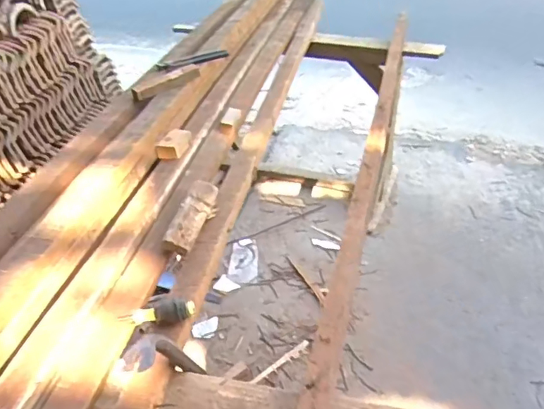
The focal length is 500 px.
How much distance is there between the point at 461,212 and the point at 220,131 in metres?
1.392

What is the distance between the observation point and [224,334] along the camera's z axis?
70.48 inches

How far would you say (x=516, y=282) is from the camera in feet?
6.402

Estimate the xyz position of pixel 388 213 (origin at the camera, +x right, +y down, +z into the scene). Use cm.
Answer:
(53.2, 4.0, 229.6)

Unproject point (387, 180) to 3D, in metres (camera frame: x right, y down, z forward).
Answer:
(0.558, -0.117, 2.423)

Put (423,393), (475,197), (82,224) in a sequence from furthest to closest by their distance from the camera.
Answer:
(475,197) → (423,393) → (82,224)

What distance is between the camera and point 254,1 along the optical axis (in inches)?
81.13

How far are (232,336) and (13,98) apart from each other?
1209mm

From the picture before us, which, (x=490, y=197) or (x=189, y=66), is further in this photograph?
(x=490, y=197)

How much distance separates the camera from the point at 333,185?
2.492 metres

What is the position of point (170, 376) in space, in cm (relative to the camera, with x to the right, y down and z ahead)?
(-16.6, 28.1, 82.5)

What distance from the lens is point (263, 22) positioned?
6.599 ft

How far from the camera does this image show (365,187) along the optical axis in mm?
1137

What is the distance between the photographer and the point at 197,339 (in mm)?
1731

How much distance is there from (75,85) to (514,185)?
2151mm

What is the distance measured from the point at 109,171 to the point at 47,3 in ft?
4.863

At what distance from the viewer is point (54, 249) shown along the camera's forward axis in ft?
2.976

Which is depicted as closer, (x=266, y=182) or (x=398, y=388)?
(x=398, y=388)

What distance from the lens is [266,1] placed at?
2146 millimetres

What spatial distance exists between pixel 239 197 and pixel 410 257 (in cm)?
113.1

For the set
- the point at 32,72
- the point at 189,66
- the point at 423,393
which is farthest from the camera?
the point at 32,72

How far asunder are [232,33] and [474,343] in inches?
53.14
